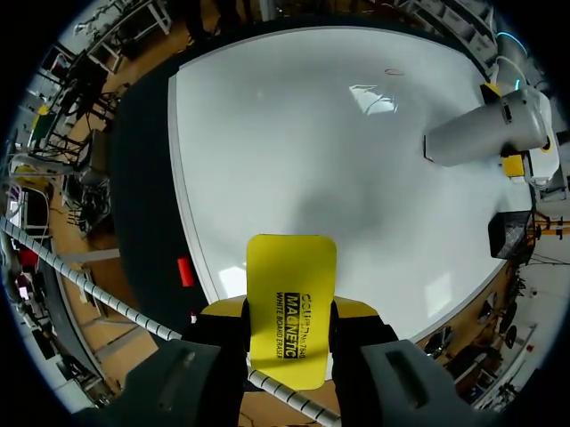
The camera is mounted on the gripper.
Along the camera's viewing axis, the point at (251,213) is 21.1 centimetres out.
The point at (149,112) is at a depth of 22.8 centimetres.
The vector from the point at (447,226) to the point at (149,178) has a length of 44.8 centimetres.
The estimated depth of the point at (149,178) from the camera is 22.2 centimetres.
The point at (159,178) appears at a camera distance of 22.0 centimetres.
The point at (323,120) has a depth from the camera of 21.2 centimetres.
